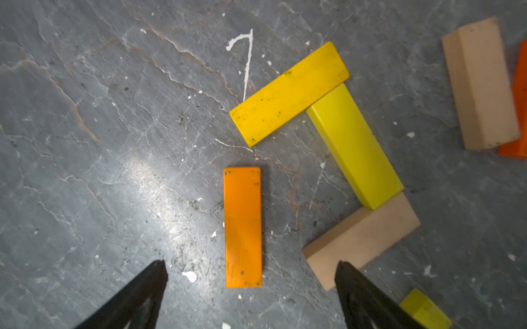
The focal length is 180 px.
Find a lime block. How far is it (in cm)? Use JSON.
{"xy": [353, 148], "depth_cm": 13.7}
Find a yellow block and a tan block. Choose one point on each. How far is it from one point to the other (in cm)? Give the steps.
Yellow block: pixel (288, 94), depth ~ 13.3 cm
Tan block: pixel (362, 239), depth ~ 14.1 cm
Offset across the image ~ 11.6 cm
Depth offset = 14.1 - 13.3 = 0.8 cm
Total distance = sqrt(offset across the image**2 + depth offset**2) = sqrt(11.6**2 + 0.8**2) = 11.6 cm
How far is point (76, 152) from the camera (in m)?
0.15
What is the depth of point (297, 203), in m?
0.15
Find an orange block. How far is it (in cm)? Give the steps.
Location: (242, 228)
Edges: (241, 167), (244, 287)
Size in the image = sqrt((244 - 241)**2 + (287 - 167)**2) = 120 px
Physical size ~ 8.5 cm
Depth = focal length * physical size / size in the image = 180 * 8.5 / 120 = 12.8 cm
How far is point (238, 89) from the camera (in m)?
0.15
